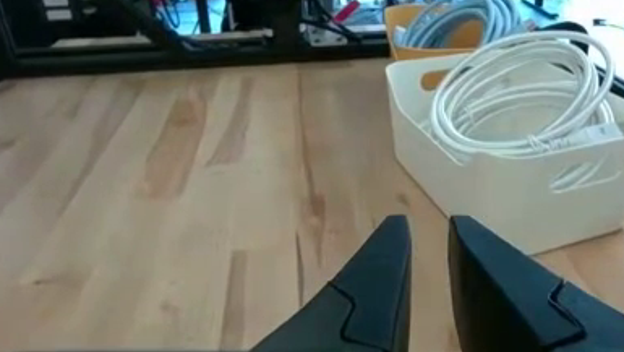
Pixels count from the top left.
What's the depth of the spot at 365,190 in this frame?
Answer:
427 mm
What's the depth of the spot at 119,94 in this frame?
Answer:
659 mm
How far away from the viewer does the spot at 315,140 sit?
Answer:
512 mm
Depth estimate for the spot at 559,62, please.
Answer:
403 mm
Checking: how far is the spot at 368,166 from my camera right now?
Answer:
462 mm
